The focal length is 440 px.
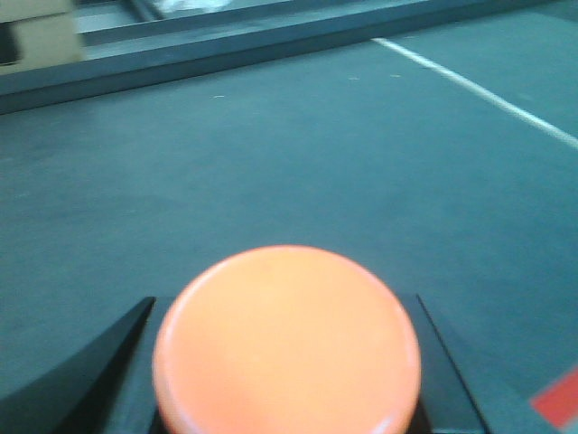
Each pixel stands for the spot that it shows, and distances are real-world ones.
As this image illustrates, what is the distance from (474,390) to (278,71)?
952 millimetres

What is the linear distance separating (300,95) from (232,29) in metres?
0.335

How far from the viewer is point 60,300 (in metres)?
0.519

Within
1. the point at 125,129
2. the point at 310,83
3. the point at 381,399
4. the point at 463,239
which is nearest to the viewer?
the point at 381,399

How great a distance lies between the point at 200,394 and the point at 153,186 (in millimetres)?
631

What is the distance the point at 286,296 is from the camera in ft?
0.322

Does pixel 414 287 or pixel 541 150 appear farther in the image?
pixel 541 150

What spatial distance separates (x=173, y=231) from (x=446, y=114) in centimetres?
55.2

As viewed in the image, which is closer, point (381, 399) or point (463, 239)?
point (381, 399)

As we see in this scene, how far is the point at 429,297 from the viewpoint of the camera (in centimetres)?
52.0

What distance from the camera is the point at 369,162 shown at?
2.392 ft

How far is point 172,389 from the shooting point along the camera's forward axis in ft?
0.258

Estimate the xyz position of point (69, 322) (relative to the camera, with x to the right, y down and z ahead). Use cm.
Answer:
(-23.1, 13.7, 49.6)

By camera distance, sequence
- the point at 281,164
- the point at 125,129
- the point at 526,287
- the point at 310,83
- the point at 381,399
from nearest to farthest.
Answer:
1. the point at 381,399
2. the point at 526,287
3. the point at 281,164
4. the point at 125,129
5. the point at 310,83

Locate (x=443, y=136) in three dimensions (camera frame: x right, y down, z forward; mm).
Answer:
(285, -107, 788)

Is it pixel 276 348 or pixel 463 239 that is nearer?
pixel 276 348

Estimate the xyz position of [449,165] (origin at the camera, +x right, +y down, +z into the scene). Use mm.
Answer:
(271, -52, 724)

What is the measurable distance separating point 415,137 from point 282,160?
0.243m

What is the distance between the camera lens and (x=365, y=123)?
2.702 feet

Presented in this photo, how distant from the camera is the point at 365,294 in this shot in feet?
0.323

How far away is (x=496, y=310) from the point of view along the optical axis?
505 millimetres

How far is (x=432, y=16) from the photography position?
1.161 meters
